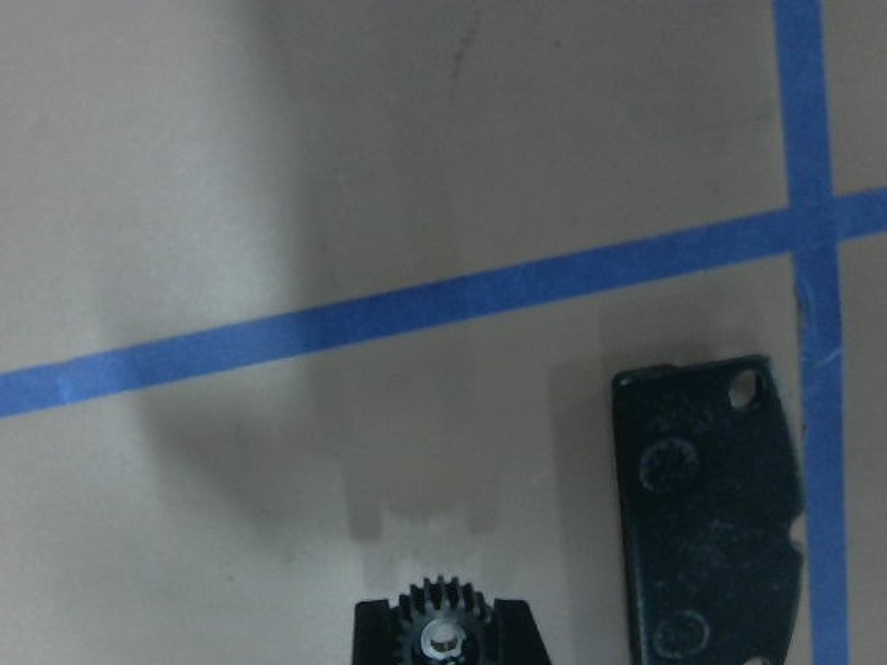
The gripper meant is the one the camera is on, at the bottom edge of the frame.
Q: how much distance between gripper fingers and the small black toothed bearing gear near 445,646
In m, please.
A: approx. 0.007 meters
